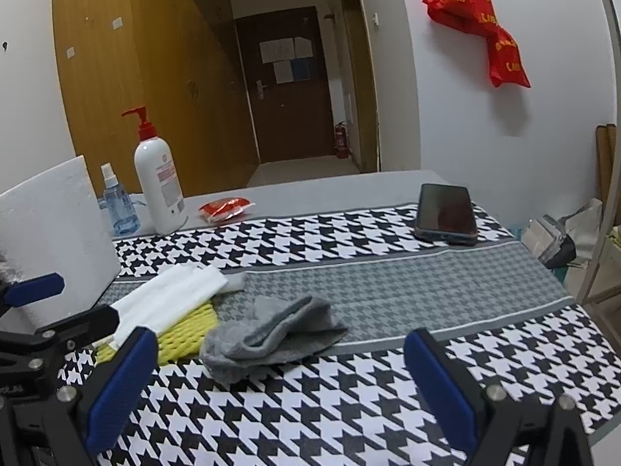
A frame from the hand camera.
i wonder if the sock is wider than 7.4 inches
No
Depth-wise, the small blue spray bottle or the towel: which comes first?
The towel
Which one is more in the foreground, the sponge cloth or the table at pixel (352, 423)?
The table
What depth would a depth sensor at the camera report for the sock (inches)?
6.8 inches
